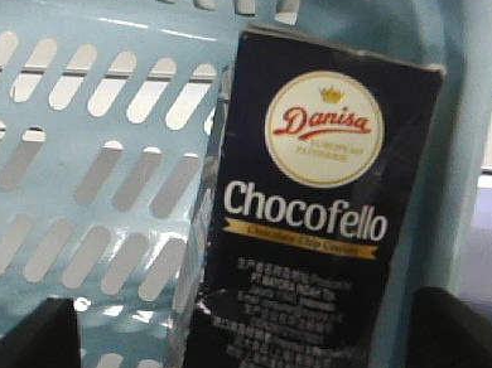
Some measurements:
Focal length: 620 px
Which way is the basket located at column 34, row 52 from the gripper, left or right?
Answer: left
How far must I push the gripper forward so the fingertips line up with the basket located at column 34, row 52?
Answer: about 0.179 metres
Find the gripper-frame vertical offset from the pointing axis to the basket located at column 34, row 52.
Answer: up 0.025 metres
